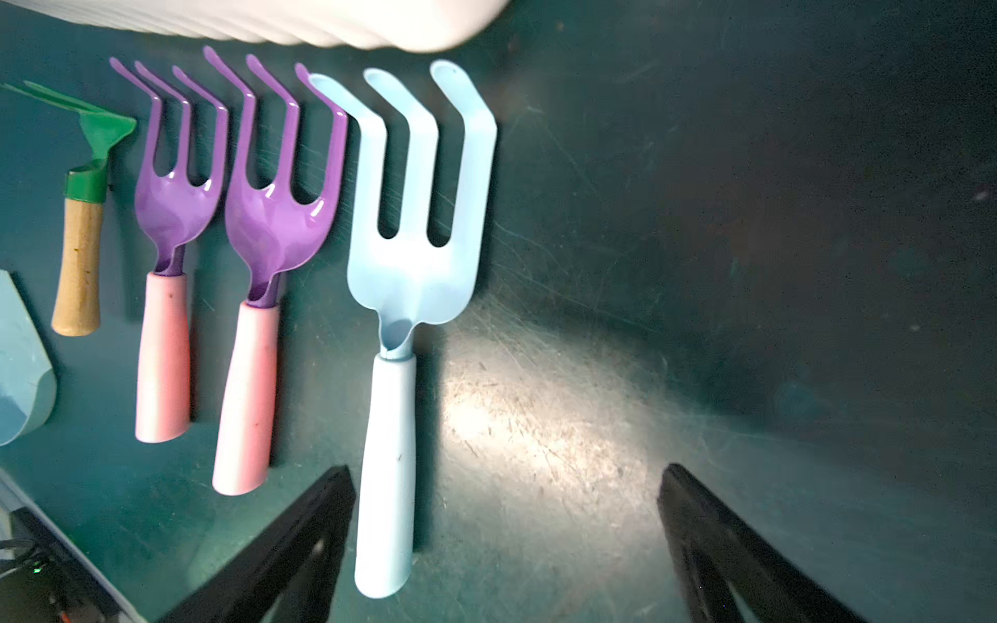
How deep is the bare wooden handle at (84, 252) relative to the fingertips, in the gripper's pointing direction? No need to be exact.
16 centimeters.
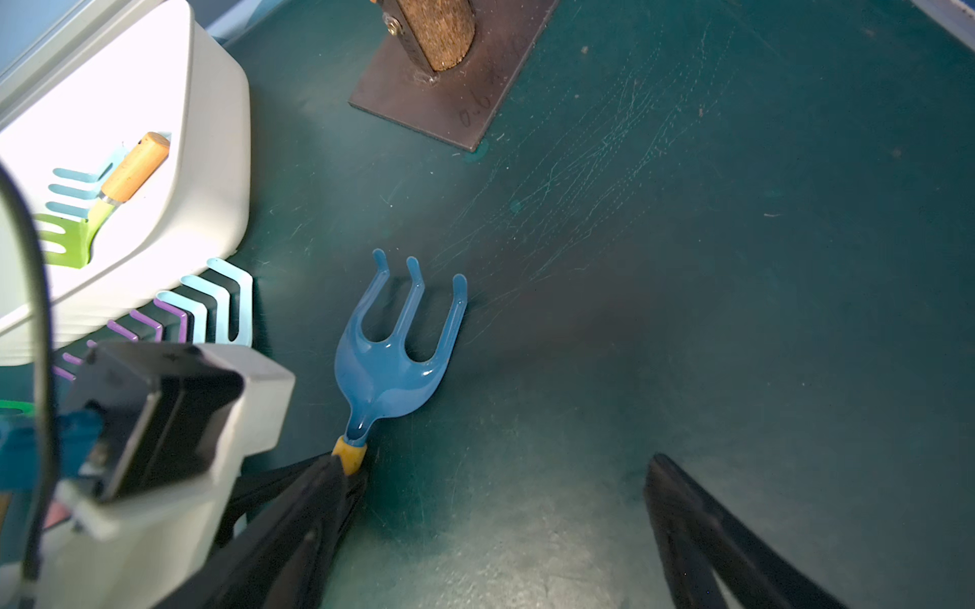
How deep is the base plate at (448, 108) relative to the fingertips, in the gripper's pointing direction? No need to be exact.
24 centimeters.
